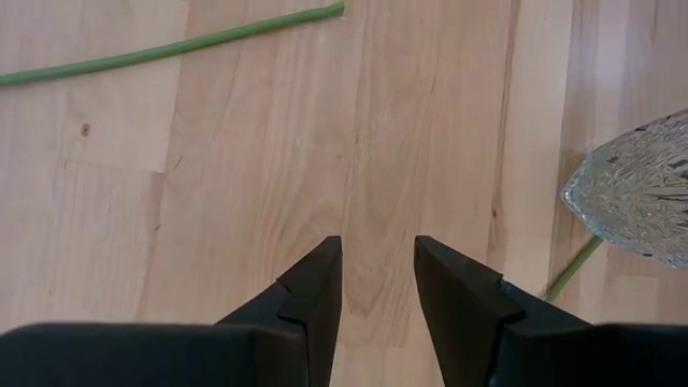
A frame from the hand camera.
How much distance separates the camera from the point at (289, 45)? Roughly 189 mm.
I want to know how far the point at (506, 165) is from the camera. 220 mm.
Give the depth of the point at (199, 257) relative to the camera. Its depth is about 178 mm.
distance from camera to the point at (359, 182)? About 198 mm.
